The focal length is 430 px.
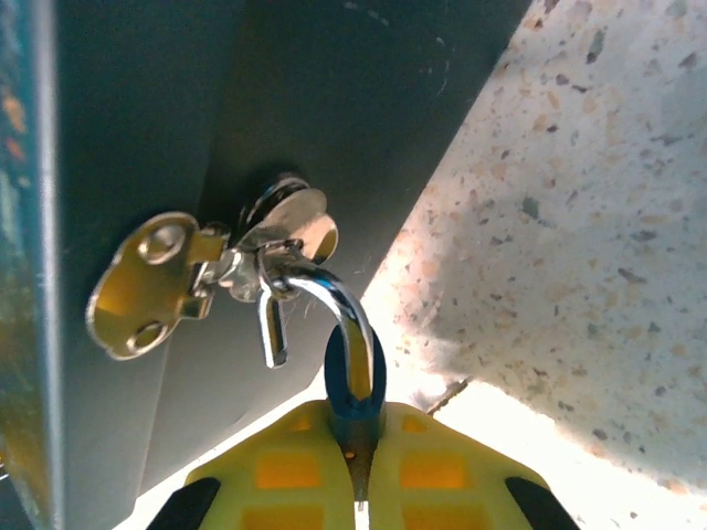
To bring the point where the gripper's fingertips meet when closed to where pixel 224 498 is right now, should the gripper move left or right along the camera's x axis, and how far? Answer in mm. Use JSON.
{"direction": "left", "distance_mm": 19}

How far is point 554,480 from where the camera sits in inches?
3.72

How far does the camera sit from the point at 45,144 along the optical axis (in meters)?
0.035

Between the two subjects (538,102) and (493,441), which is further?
(493,441)

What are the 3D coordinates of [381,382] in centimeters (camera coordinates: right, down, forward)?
(0.5, 2.0, 7.5)

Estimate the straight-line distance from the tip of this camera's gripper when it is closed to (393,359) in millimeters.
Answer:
26

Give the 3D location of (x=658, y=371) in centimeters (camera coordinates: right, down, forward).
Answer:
(5.4, 1.8, 7.6)

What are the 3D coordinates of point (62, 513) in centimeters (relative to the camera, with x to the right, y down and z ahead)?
(-5.6, 4.7, 8.2)

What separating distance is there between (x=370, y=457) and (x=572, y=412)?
1.75 inches

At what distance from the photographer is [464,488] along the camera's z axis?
0.061m

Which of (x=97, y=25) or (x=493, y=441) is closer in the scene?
(x=97, y=25)

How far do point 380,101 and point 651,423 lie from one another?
0.075m

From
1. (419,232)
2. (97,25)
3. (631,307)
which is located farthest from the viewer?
(419,232)

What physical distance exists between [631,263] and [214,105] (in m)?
0.071

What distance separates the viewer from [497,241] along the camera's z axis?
3.50 inches

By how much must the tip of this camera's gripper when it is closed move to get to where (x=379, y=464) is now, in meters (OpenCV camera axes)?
(0.002, -0.004, -0.026)

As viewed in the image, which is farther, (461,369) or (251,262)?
(461,369)

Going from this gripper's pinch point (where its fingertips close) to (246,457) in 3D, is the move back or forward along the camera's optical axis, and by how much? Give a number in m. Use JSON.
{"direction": "back", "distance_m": 0.023}

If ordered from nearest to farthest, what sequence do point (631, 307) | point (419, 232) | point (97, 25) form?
point (97, 25)
point (631, 307)
point (419, 232)

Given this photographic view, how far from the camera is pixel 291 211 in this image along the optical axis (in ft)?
0.206

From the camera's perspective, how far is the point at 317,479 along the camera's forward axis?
65 millimetres

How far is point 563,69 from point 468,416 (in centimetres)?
7.7

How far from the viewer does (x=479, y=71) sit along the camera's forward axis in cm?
7.8

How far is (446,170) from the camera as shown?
92mm

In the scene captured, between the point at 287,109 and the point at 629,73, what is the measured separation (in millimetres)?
55

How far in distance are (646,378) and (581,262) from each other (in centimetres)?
2.4

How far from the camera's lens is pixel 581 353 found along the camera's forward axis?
3.30 inches
